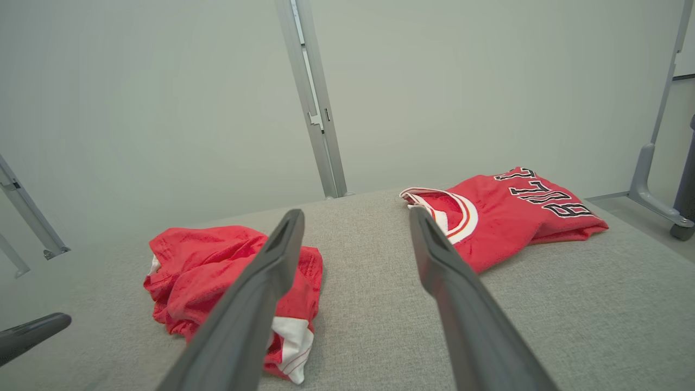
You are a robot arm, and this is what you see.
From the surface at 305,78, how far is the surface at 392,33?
approx. 25.0 cm

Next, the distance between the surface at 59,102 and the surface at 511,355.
approx. 110.3 cm

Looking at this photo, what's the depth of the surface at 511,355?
approx. 5.5 cm

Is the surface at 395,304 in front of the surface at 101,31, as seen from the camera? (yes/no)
yes

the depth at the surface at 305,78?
approx. 70.3 cm

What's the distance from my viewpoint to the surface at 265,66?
approx. 68.7 cm

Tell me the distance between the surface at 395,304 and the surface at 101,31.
approx. 93.1 cm

